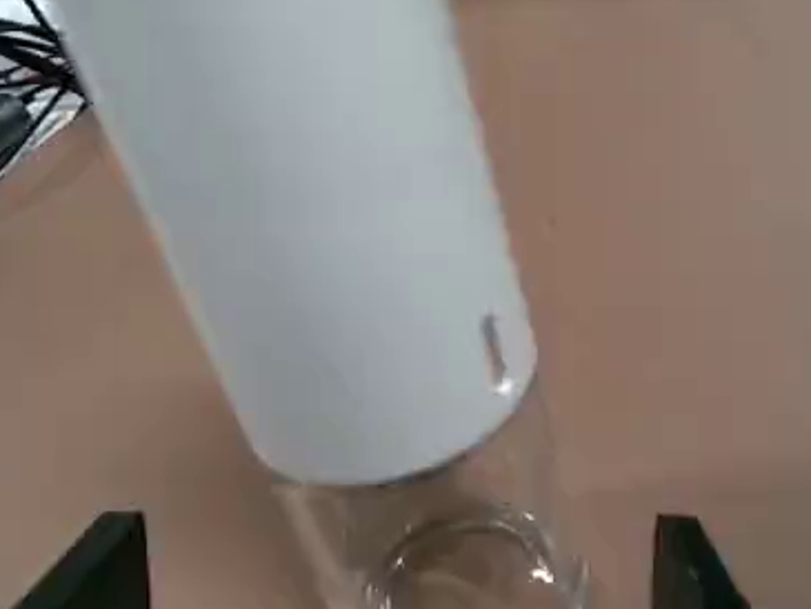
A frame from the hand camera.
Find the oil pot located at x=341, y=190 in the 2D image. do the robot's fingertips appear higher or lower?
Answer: lower
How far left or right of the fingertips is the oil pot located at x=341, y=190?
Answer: 0.3 inches left
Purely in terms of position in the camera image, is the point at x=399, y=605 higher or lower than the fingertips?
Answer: lower
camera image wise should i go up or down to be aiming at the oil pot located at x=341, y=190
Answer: up
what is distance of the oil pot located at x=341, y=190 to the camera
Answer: 5.0 inches
